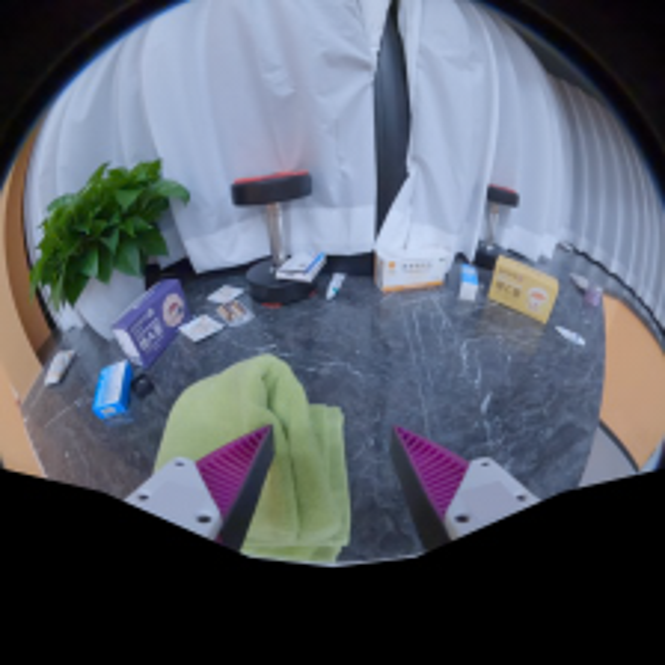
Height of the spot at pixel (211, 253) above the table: 9 cm
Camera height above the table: 28 cm
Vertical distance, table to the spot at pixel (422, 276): 3 cm
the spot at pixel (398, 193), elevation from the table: 21 cm
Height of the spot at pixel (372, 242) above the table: 9 cm
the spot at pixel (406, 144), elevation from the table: 33 cm
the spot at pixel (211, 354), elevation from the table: 0 cm
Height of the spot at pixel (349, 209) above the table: 17 cm
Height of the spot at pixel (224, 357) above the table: 0 cm
